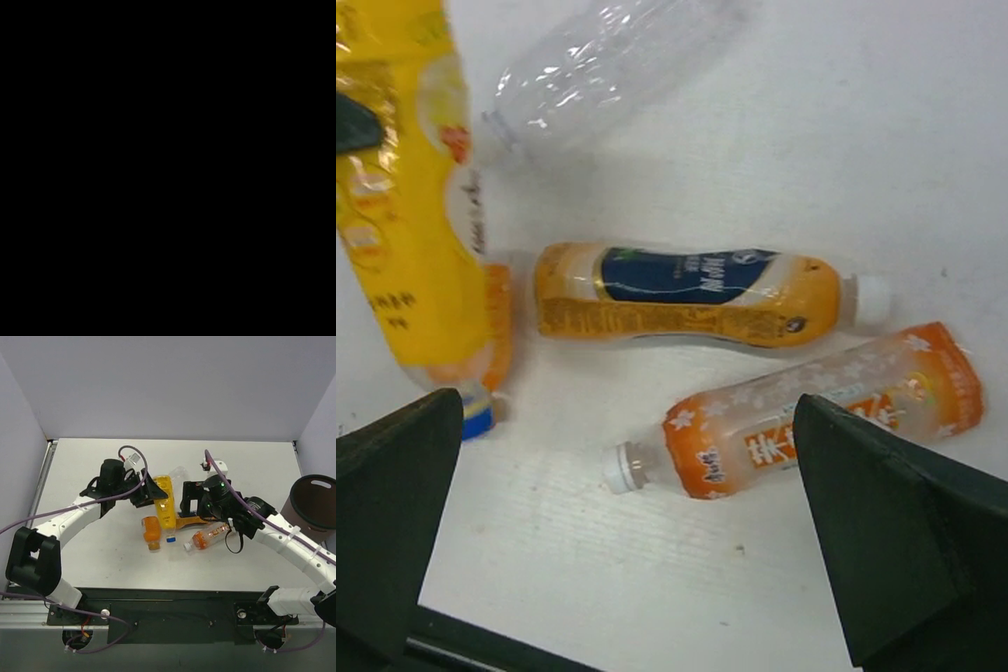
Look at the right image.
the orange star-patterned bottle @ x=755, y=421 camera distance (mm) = 313
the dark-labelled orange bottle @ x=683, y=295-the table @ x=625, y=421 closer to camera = dark-labelled orange bottle
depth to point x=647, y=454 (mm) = 380
